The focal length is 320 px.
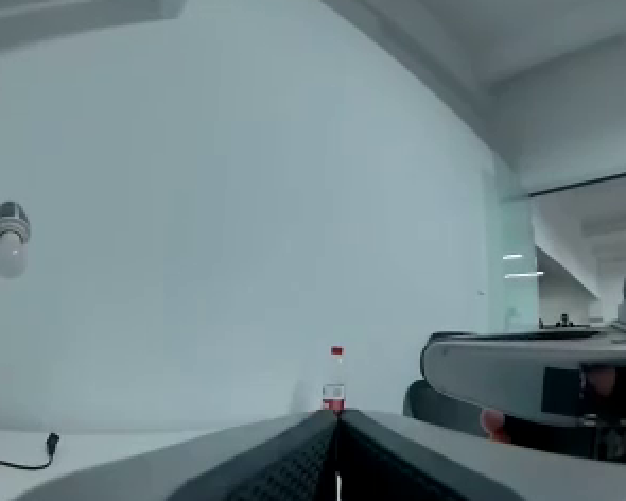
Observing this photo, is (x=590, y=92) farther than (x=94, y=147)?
Yes

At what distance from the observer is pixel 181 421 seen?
2.288 feet

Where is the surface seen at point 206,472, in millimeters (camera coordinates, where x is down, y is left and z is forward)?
(51, 25, 64)

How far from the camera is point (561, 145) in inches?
84.17

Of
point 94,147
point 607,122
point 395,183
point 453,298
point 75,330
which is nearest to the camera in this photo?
point 75,330

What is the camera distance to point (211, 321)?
785mm

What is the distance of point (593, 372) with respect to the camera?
8.2 centimetres

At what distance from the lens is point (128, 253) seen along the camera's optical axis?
689mm

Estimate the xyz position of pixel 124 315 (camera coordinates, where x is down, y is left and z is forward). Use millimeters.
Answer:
(144, 427, 665)

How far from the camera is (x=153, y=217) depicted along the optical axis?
734 millimetres

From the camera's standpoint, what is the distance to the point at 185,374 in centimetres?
72.5

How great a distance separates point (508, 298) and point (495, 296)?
0.603 ft

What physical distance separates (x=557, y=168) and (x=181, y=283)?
2786 mm

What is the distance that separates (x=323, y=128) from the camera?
110.7 cm

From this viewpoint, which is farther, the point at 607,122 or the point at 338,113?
the point at 607,122

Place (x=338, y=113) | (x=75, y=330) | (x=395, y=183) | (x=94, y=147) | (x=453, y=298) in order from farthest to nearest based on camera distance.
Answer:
(x=453, y=298)
(x=395, y=183)
(x=338, y=113)
(x=94, y=147)
(x=75, y=330)

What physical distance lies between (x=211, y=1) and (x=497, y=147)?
2.446m

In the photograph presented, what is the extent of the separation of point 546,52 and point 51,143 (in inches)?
132.07

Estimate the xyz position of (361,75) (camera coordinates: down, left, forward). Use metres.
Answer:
(-0.770, -0.206, 1.294)

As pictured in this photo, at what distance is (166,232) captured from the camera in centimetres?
74.9

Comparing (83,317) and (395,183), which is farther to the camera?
(395,183)

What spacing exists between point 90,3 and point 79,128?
396 millimetres

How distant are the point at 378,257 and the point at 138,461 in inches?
46.06
